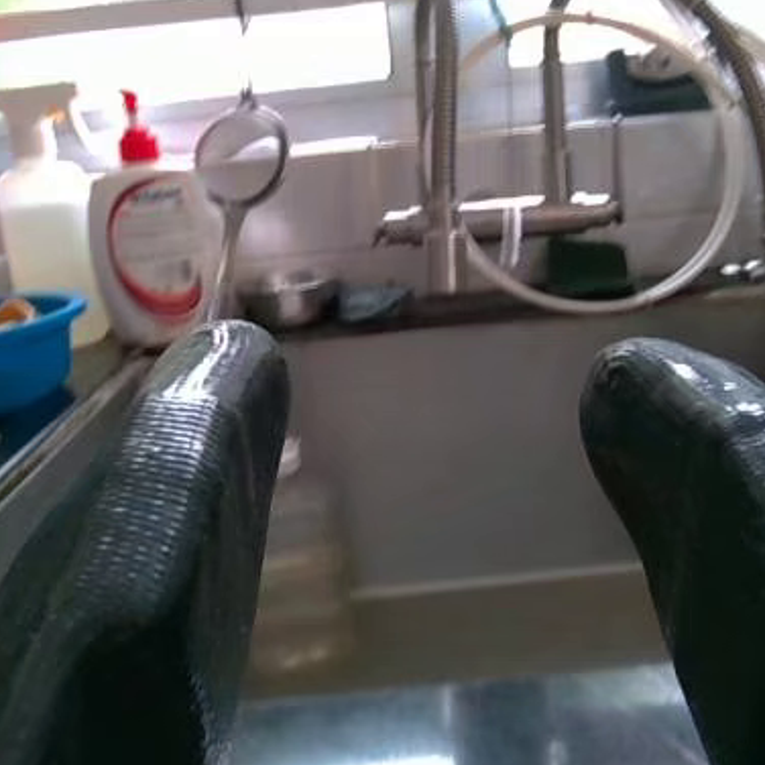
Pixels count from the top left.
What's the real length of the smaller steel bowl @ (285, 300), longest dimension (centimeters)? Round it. I'd say 7 centimeters.
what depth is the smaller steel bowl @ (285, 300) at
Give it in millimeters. The smaller steel bowl @ (285, 300) sits about 615 millimeters away.
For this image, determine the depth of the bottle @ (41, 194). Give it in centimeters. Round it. About 61 centimeters from the camera.
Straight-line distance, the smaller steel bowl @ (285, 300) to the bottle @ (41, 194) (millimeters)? About 198 millimeters, straight-line.
